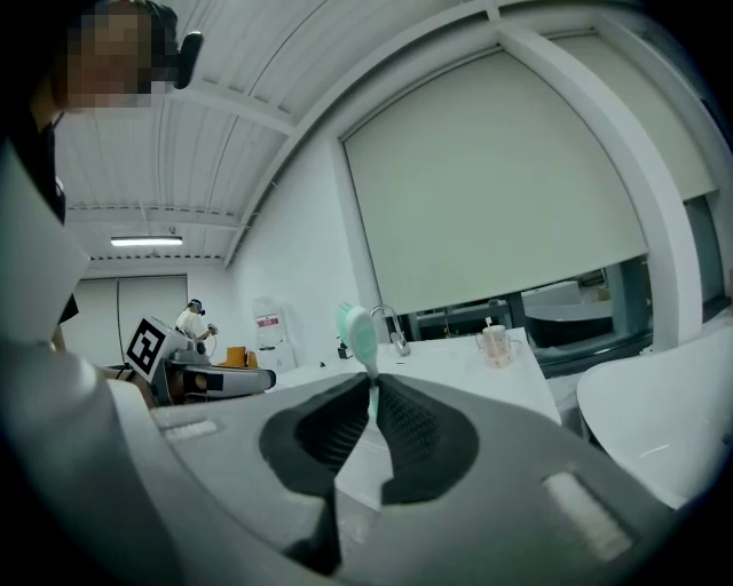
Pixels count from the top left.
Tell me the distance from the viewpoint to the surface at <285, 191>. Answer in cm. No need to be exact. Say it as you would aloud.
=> One hundred sixty-five centimetres.
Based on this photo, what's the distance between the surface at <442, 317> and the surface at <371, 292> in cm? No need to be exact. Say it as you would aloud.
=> Seventy-five centimetres.
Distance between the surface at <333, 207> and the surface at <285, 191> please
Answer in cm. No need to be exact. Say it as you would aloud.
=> Ninety-six centimetres.
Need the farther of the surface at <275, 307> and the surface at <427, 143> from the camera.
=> The surface at <275, 307>.
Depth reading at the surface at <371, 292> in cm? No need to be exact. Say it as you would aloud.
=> One hundred fifteen centimetres.
